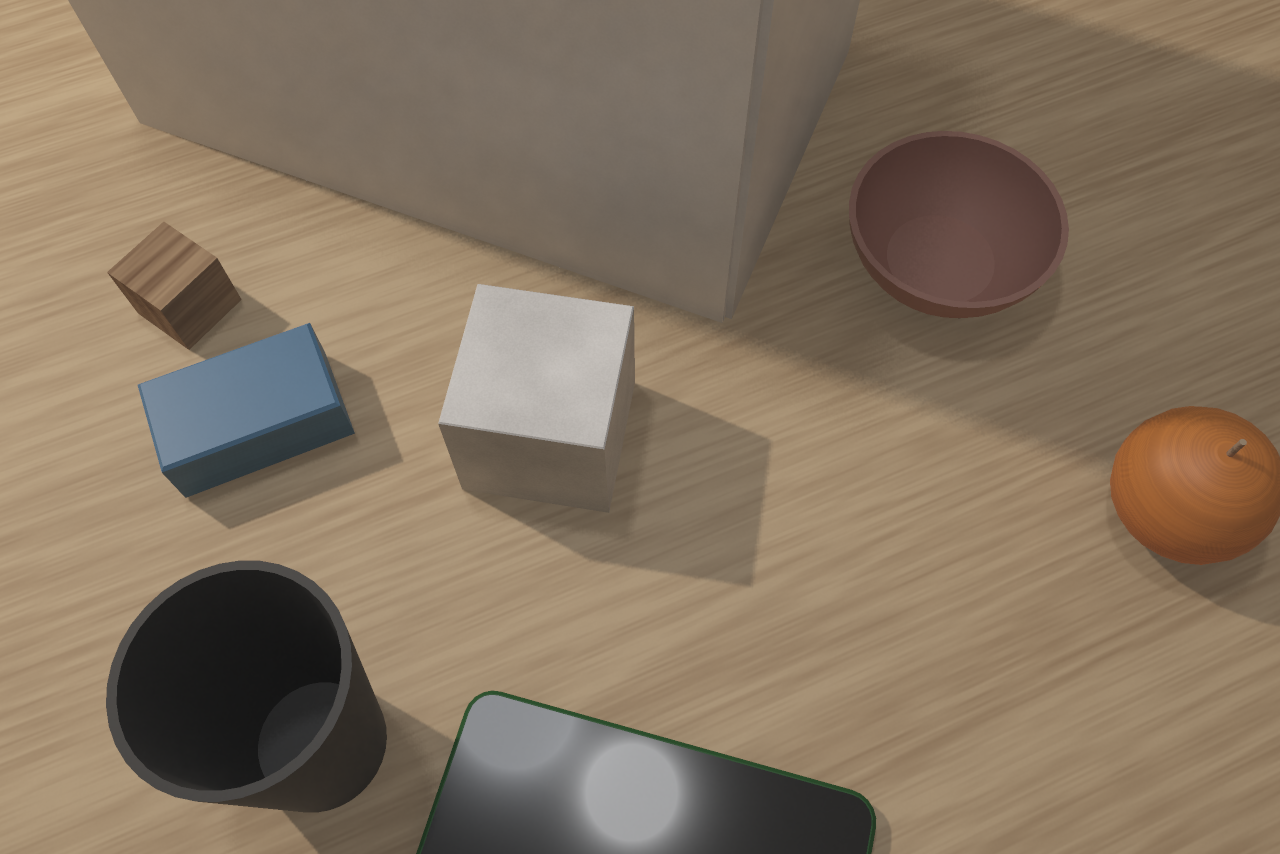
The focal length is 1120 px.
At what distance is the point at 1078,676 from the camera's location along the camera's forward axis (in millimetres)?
429

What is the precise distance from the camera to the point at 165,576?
0.45 metres

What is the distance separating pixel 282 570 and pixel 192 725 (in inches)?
2.77

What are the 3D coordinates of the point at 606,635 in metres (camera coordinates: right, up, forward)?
(-0.013, -0.081, 0.437)

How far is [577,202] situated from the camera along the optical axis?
464 millimetres

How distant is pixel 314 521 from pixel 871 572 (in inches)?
8.91

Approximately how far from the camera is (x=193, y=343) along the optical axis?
495 mm

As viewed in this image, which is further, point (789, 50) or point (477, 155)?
point (477, 155)

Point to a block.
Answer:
(244, 410)

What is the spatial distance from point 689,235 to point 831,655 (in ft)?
0.57

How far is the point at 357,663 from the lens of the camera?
34.4cm

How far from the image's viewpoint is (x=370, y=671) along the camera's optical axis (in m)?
0.43

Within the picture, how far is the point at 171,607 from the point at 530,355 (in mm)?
153

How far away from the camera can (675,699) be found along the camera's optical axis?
0.43 metres

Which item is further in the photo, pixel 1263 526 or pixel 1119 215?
pixel 1119 215

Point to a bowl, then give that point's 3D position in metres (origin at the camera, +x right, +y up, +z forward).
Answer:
(956, 223), at (0.146, 0.094, 0.519)

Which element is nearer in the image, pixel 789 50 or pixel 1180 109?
pixel 789 50

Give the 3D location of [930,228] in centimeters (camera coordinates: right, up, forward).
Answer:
(13.4, 9.2, 51.8)

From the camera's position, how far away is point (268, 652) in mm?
393
